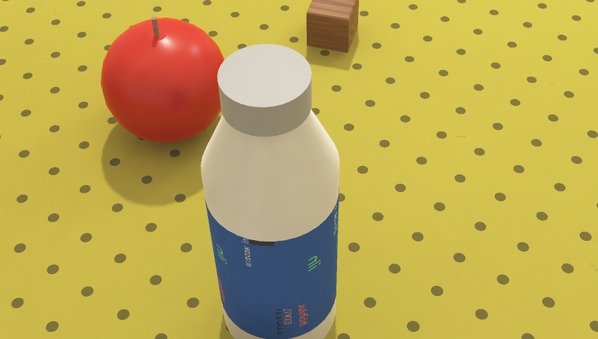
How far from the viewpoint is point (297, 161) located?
272 mm

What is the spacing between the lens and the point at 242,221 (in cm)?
28.2

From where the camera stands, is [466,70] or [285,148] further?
[466,70]

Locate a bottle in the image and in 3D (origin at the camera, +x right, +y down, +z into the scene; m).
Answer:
[272,198], at (-0.009, 0.010, 0.275)

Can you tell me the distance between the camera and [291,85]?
10.20 inches

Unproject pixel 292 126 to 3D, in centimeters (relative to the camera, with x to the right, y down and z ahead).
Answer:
(-0.2, -1.4, 26.3)

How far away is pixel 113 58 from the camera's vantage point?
1.315 feet

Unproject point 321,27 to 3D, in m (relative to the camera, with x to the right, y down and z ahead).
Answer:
(0.013, -0.081, 0.469)

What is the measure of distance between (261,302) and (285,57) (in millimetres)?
101

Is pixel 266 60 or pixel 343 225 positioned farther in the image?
pixel 343 225

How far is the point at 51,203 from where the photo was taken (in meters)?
0.407

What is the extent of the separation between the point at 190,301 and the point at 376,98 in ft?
0.517

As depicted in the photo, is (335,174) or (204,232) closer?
(335,174)

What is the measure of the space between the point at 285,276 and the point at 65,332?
115 mm

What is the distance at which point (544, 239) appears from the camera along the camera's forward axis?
1.270 feet

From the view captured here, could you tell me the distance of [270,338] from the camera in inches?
13.26

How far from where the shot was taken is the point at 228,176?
0.906ft
